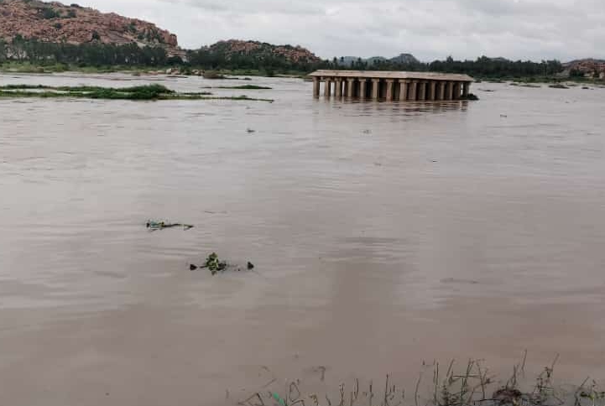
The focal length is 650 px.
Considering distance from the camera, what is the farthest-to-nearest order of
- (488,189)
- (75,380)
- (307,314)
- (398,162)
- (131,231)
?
(398,162) > (488,189) > (131,231) > (307,314) > (75,380)

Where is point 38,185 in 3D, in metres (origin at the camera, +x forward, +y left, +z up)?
(11.11, 4.55, 0.30)

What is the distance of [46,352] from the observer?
4.92m

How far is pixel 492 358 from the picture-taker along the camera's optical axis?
16.7 ft

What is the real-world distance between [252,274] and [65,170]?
7294mm

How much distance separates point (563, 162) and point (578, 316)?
11602mm

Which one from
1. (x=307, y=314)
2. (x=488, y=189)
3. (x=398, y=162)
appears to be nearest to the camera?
(x=307, y=314)

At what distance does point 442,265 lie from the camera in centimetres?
744

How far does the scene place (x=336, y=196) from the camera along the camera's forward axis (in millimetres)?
11108

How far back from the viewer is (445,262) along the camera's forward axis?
7.57 meters

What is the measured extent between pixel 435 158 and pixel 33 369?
515 inches

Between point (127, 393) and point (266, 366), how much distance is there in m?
1.03

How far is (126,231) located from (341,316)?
3760 mm

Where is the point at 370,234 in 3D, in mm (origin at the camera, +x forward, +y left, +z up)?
(8717, -913, -422)

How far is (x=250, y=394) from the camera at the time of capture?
4.46 m

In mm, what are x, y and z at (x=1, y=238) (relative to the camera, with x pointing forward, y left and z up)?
(7831, 3656, -432)

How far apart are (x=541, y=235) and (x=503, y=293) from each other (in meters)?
2.72

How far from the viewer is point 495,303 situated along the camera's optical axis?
6.30 m

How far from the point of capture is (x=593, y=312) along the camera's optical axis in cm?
615

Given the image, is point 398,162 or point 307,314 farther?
point 398,162

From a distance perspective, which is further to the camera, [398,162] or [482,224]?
[398,162]

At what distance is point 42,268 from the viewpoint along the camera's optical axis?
6831mm
